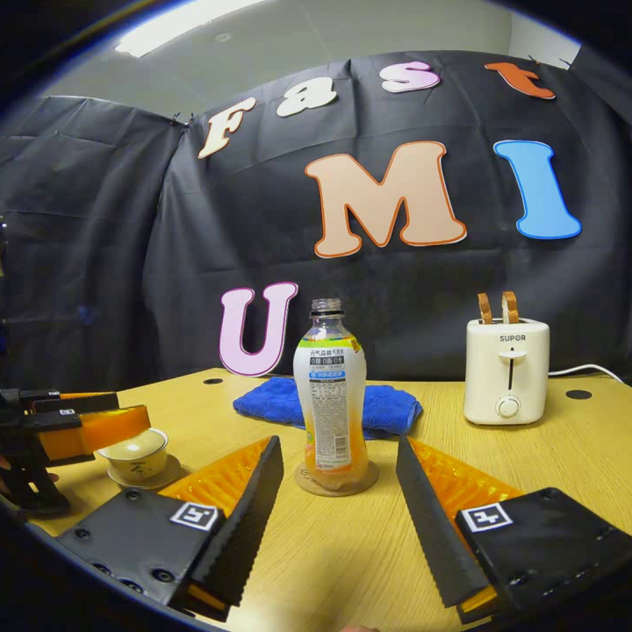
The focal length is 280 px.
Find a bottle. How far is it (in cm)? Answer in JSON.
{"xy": [329, 361], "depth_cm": 22.1}
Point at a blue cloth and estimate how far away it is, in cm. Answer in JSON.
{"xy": [270, 402], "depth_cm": 48.1}
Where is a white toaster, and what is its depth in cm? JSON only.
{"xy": [508, 345], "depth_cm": 34.1}
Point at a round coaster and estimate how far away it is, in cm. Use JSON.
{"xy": [309, 485], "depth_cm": 25.4}
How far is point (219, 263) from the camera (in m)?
0.91
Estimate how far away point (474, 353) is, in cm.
38.1
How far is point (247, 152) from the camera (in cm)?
78.7
